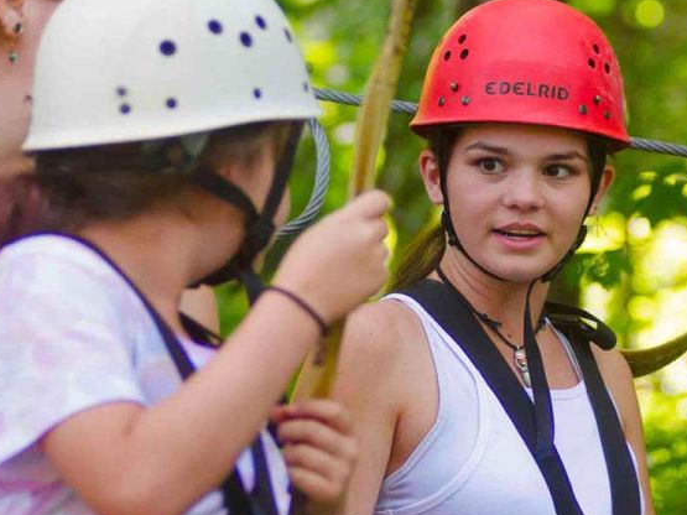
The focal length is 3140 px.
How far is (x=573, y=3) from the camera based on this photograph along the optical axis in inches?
701

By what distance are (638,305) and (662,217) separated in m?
11.9

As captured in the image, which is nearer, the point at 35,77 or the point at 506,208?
the point at 35,77

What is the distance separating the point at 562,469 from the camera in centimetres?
601

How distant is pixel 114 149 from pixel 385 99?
366mm

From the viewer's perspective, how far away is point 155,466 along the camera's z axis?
3604 mm

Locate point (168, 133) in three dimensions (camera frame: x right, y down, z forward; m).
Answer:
(-0.22, -0.16, 4.00)

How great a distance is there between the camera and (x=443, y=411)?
5950 millimetres

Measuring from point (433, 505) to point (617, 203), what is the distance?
439 centimetres

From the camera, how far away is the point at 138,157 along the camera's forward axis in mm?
4036

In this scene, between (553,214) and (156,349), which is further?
(553,214)

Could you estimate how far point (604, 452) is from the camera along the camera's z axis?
629cm

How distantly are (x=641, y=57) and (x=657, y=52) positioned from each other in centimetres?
297

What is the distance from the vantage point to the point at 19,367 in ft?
12.2

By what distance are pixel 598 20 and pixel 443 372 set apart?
1498 centimetres

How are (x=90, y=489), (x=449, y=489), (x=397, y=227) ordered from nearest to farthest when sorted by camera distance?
1. (x=90, y=489)
2. (x=449, y=489)
3. (x=397, y=227)

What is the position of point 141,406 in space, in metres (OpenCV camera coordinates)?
(-0.24, 0.18, 3.73)

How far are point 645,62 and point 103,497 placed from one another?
1635cm

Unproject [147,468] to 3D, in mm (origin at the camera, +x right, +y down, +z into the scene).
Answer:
(-224, 242, 3602)

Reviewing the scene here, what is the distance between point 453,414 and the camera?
596 centimetres

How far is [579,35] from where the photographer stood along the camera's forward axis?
6.57 m

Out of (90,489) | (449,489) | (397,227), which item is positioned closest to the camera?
(90,489)

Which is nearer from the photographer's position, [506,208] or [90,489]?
[90,489]
